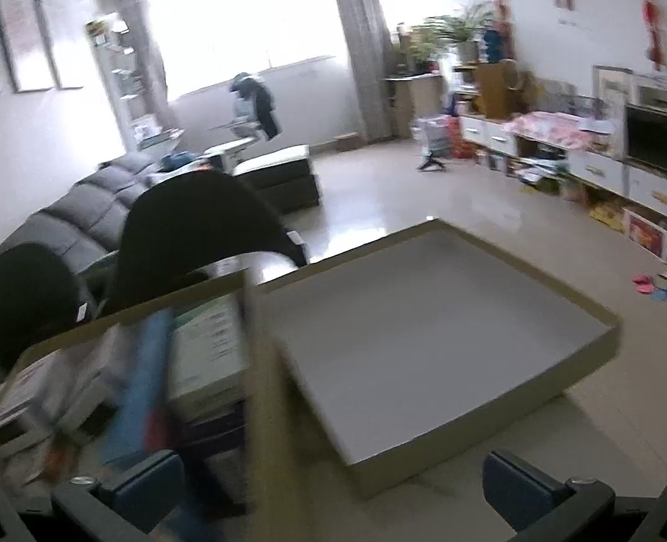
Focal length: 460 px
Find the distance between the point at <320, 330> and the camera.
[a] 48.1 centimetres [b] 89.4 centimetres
a
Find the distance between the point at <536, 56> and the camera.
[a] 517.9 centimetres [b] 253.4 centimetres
b
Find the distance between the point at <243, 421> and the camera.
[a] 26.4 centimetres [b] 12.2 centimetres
a
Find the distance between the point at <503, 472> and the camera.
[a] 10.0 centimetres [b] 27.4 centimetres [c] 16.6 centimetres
a
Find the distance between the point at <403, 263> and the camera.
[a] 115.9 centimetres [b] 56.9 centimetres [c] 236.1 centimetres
b
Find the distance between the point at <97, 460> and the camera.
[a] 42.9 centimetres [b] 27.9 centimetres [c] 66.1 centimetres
b
